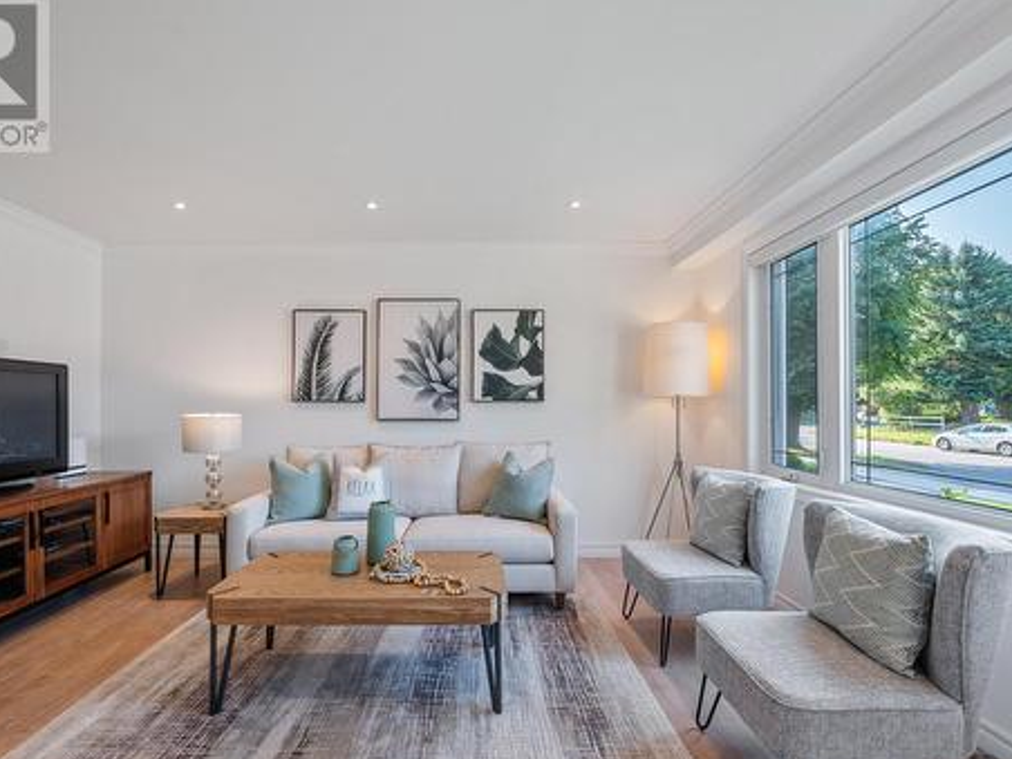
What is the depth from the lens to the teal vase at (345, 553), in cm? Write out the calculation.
Opposite edges: (345, 534), (345, 576)
Real span parallel to the image plane: about 18.7 cm
Apparent span = 576 - 534 = 42 px
Focal length: about 550 px
Depth = focal length * real span / apparent span = 550 * 18.7 / 42 = 244.9 cm
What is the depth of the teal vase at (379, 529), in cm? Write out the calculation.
Opposite edges: (380, 500), (379, 564)
Real span parallel to the image plane: about 29.8 cm
Apparent span = sqrt((380 - 379)^2 + (564 - 500)^2) = 64 px
Depth = focal length * real span / apparent span = 550 * 29.8 / 64 = 256.1 cm
